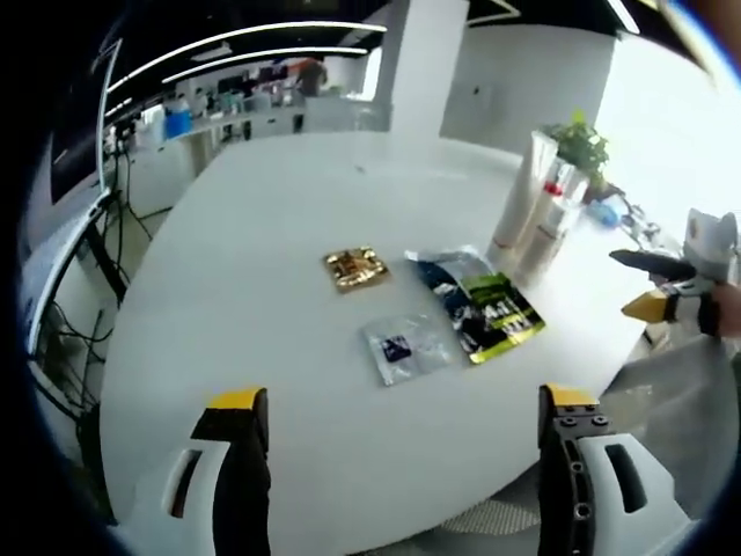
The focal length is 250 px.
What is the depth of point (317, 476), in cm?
12.4
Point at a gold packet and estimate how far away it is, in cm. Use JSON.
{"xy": [356, 269], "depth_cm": 27.5}
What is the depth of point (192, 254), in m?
0.254
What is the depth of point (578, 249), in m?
0.428
